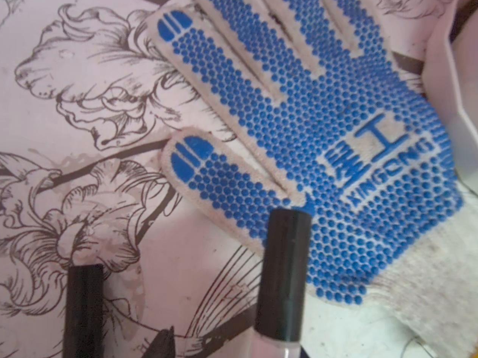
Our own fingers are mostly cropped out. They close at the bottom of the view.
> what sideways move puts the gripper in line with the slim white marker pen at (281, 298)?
That's 16 millimetres to the right.
